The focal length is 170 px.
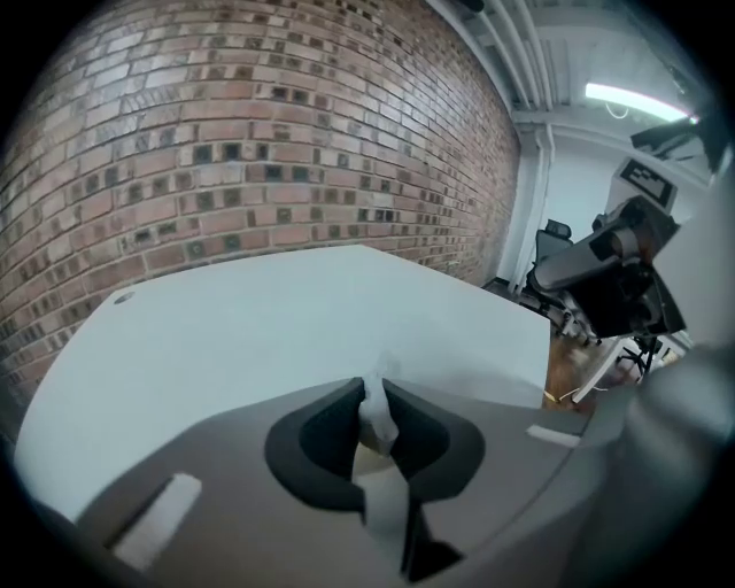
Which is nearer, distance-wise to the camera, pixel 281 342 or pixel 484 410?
pixel 484 410

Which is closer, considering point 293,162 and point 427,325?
point 427,325

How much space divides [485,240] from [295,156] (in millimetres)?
1852

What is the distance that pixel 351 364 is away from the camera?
159mm

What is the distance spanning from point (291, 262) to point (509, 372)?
0.458 m

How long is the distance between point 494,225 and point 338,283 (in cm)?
211.7

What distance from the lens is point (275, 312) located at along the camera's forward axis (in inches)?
8.67

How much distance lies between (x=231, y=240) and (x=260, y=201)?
12.9 cm

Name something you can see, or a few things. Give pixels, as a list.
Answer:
- brick wall [231, 151]
- white tissue [378, 417]

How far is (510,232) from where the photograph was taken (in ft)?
7.234

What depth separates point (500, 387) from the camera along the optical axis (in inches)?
5.25

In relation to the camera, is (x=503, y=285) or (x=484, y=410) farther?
(x=503, y=285)

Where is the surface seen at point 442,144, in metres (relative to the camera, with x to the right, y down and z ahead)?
(0.390, -0.780, 0.700)

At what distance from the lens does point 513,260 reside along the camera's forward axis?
226.2cm

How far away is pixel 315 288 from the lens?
290mm

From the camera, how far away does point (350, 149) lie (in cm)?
47.1

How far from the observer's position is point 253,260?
406 millimetres

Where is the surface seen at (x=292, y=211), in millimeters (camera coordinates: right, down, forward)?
(-221, -234, 452)
